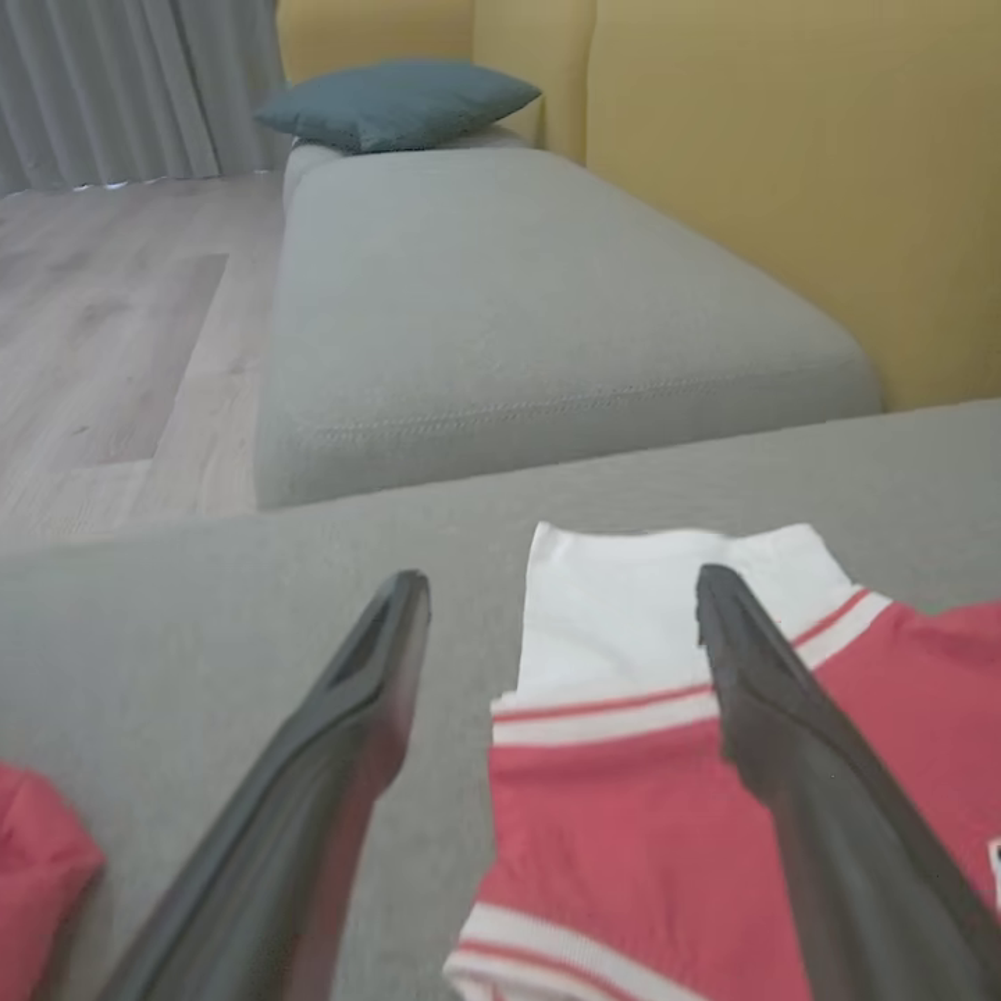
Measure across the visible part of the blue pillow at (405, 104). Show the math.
True size ≈ 64.0 cm
Edge pixels: (257, 115), (539, 95)
Size in pixels = √((539 - 257)² + (115 - 95)²) = 283 px
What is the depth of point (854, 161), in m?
0.666
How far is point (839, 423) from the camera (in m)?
0.432
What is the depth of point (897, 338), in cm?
65.3
